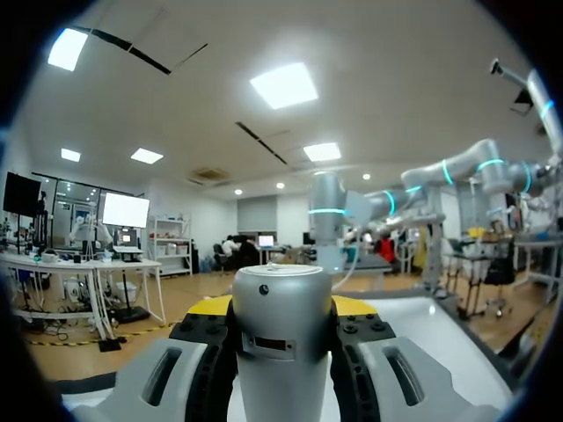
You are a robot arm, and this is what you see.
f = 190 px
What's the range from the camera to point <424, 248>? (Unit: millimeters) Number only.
3444
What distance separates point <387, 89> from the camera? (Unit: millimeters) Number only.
1581
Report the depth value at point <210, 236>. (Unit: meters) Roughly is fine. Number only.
5.53
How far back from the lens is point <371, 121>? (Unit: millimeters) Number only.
2292
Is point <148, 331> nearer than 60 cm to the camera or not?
no
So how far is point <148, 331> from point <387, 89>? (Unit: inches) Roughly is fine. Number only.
151
